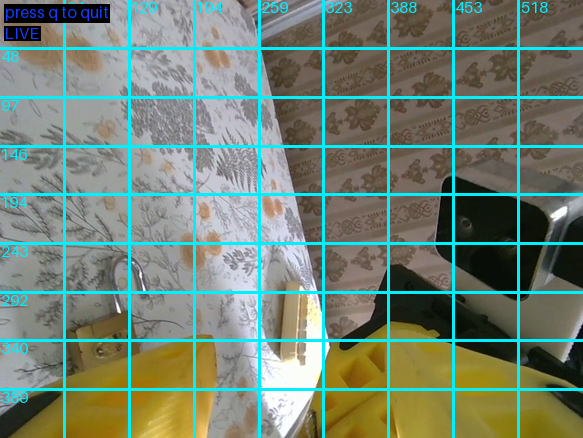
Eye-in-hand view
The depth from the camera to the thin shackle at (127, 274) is 29.0 cm.
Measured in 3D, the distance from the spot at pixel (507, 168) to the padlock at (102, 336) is 25.3 cm.
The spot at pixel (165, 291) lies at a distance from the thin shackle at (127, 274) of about 4.3 cm.
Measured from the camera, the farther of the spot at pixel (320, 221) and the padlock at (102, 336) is the spot at pixel (320, 221).
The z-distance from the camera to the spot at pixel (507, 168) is 13.1 cm.
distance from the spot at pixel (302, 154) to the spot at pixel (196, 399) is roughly 70.1 cm
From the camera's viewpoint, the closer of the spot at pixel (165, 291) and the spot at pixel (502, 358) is the spot at pixel (502, 358).
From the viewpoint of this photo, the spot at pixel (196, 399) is 7.8 cm away.
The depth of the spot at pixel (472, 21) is 63.4 cm.
